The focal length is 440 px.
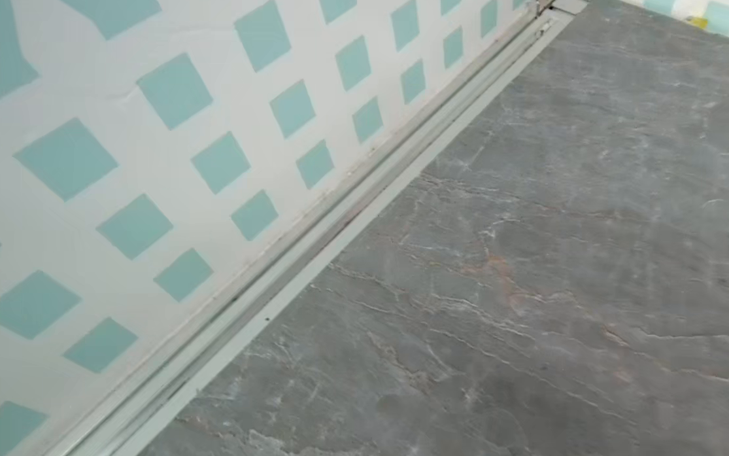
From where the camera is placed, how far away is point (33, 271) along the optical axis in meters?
0.27

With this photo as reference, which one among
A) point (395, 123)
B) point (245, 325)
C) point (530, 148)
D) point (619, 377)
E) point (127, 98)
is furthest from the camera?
point (395, 123)

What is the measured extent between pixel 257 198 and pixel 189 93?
83 mm

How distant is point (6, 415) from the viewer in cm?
29.1

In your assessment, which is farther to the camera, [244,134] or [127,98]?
[244,134]

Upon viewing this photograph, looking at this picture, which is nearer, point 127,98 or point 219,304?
point 127,98

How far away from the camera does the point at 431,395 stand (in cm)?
22.8

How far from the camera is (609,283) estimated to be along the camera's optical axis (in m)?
0.24

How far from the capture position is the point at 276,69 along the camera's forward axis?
1.030 ft

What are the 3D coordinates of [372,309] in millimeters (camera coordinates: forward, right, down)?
(267, 7, 47)

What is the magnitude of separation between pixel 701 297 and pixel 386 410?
193 mm

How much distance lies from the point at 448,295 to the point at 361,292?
5.4 centimetres

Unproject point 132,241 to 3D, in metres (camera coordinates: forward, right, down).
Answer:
(0.298, -0.130, 0.010)

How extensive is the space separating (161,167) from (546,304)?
0.24 meters

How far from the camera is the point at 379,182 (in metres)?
0.34

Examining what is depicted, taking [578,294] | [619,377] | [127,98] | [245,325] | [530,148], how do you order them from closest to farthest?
[619,377] → [578,294] → [127,98] → [245,325] → [530,148]

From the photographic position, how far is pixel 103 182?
0.900 ft

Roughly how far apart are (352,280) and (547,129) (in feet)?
0.60

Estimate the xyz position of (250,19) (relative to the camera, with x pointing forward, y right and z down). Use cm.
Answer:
(29.0, -6.0, -11.1)

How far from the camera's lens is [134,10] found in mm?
250

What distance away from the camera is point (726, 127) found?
0.28 metres

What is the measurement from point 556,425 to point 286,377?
5.91 inches
